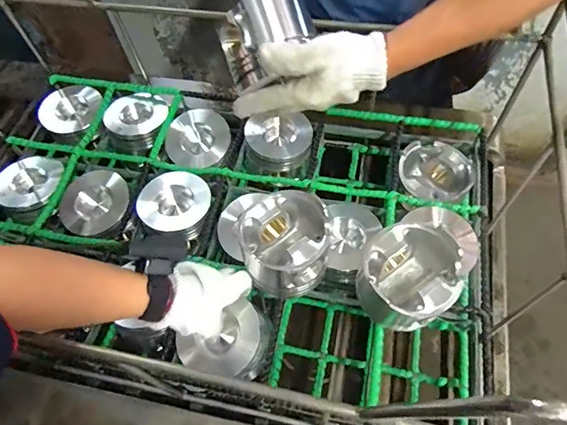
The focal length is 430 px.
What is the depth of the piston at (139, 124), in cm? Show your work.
Opposite edges: (102, 118), (166, 118)
True size ≈ 11.7 cm
Apparent size = 166 - 102 = 64 px
Distance from the camera = focal length · true size / apparent size = 430 · 11.7 / 64 = 78.6 cm
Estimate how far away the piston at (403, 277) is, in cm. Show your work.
Opposite edges: (410, 223), (410, 331)
True size ≈ 13.2 cm
Apparent size = 331 - 223 = 108 px
Distance from the camera = focal length · true size / apparent size = 430 · 13.2 / 108 = 52.6 cm
